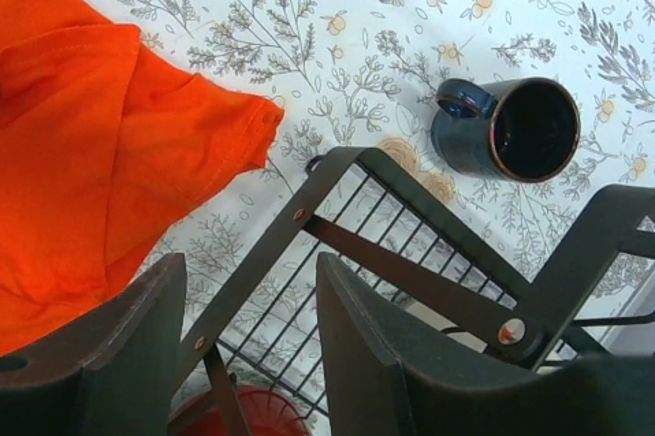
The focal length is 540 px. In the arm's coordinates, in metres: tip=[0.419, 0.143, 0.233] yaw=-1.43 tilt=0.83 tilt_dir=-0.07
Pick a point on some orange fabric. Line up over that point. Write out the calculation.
Orange fabric: at (115, 142)
Going straight down, the gripper lands at: (186, 204)
Offset right in the picture ≈ -0.044 m
Offset up in the picture ≈ 0.040 m
Picture right, in the arm's axes = (cos(yaw), sin(yaw)) = (cos(-1.43), sin(-1.43)) = (0.140, -0.990)
Picture up, in the arm's axes = (-sin(yaw), cos(yaw)) = (0.990, 0.140)
Move = offset right × picture right + offset up × picture up = -0.044 × (0.140, -0.990) + 0.040 × (0.990, 0.140) = (0.033, 0.049) m
New position = tip + move = (0.419, 0.143) + (0.033, 0.049) = (0.452, 0.192) m
Length of the move = √(0.033² + 0.049²) = 0.059 m
Lined up before moving (within 0.02 m)? 0.059 ≥ 0.02, so no
